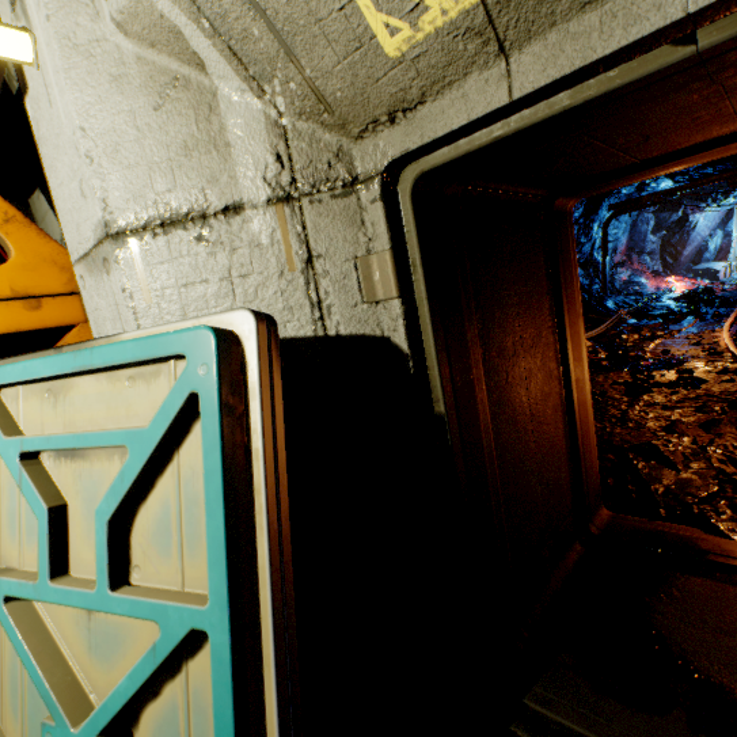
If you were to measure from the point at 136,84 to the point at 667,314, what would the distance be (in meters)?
13.8

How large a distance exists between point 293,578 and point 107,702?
728 mm

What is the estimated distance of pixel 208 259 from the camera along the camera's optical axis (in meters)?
1.86

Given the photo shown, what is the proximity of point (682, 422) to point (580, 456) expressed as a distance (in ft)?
7.38

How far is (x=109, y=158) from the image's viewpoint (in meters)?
1.84

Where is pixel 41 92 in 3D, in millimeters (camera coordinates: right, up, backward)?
(-1457, 1228, -2034)

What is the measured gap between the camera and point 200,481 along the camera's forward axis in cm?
146

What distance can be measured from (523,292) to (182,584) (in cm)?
220

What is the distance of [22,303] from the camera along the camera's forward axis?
2.87 meters

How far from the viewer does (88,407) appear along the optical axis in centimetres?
173

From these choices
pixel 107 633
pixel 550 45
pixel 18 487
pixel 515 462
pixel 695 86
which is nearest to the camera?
pixel 550 45

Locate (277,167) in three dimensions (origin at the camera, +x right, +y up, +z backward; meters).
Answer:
(-0.36, 0.80, -1.77)

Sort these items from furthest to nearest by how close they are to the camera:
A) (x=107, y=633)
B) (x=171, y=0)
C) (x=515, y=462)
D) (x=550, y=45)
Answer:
(x=515, y=462)
(x=107, y=633)
(x=171, y=0)
(x=550, y=45)

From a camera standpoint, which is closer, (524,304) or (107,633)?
(107,633)

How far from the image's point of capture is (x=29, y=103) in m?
2.19

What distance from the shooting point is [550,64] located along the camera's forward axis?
1.19 meters

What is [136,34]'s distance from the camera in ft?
5.62

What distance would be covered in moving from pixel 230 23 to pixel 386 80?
573mm

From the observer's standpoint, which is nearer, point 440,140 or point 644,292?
point 440,140

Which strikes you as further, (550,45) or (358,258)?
(358,258)

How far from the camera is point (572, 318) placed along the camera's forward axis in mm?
2915

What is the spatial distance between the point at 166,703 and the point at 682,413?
5369 mm

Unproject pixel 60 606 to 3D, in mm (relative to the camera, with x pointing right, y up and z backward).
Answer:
(-1251, -970, -1791)
